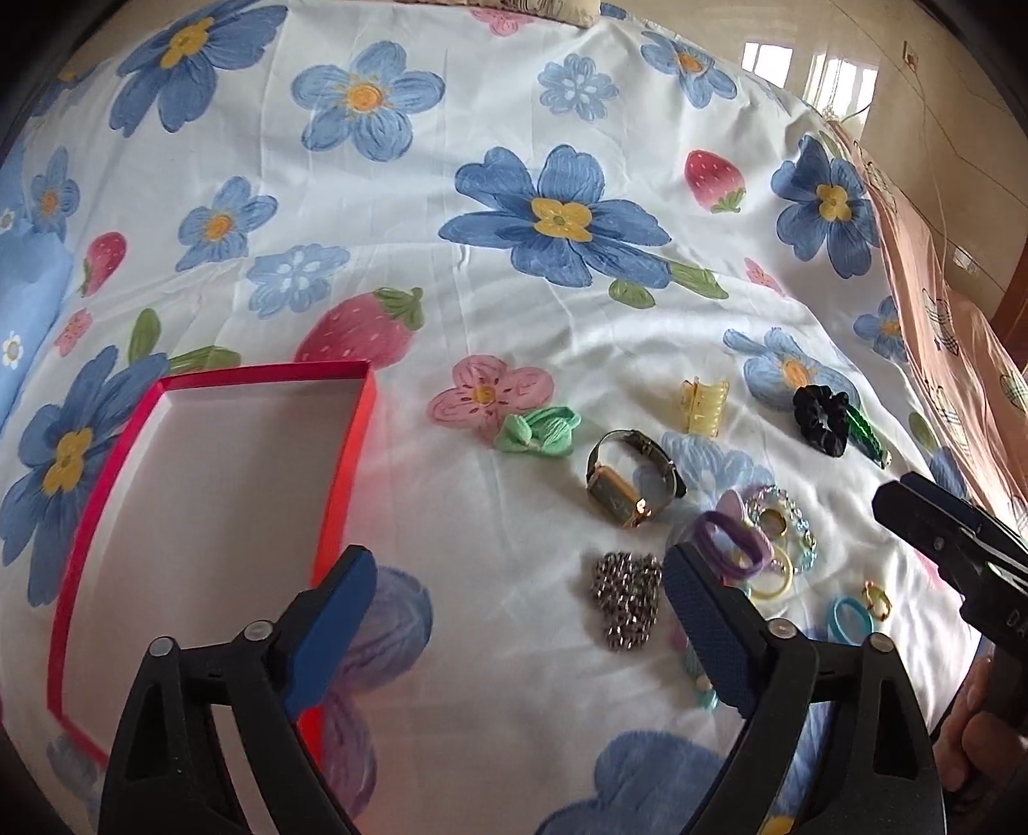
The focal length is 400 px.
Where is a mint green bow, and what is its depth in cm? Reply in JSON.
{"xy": [540, 430], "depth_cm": 24.8}
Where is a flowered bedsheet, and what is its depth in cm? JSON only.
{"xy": [515, 212], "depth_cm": 45.3}
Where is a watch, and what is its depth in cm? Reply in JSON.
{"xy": [604, 485], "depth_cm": 22.3}
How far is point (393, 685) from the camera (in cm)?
15.0
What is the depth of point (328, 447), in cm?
23.5
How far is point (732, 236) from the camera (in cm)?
52.8
